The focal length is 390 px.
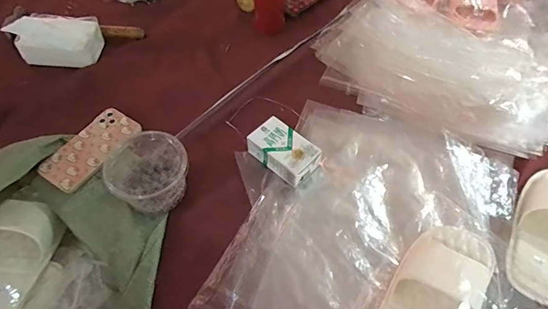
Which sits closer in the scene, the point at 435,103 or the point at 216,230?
the point at 216,230

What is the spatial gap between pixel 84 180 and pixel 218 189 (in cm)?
20.7

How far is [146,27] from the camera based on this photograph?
832 millimetres

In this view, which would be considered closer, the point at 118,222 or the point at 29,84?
the point at 118,222

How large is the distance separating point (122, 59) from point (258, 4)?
288 millimetres

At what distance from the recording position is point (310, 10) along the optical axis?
0.88 m

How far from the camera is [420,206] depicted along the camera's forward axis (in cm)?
57.3

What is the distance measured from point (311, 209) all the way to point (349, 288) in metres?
0.12

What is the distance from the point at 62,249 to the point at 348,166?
1.535ft

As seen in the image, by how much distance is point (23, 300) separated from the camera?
1.738 ft

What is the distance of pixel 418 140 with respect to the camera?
0.65 m

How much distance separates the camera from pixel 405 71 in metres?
0.66

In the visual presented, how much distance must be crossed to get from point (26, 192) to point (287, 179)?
0.43m

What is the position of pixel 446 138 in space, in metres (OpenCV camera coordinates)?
(0.277, -0.025, 0.628)

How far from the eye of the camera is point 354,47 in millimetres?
742

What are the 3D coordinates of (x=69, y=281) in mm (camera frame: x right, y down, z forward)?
(-285, 176, 547)

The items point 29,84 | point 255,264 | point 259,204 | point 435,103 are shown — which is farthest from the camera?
point 29,84

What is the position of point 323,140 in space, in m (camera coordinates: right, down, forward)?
(0.085, -0.024, 0.667)

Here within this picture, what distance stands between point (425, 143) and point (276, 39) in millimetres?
390

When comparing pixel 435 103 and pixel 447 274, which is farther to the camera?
pixel 435 103

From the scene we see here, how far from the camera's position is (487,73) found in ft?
2.11

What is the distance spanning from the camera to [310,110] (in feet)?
2.32

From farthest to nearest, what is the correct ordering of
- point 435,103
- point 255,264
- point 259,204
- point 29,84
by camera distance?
point 29,84
point 435,103
point 259,204
point 255,264
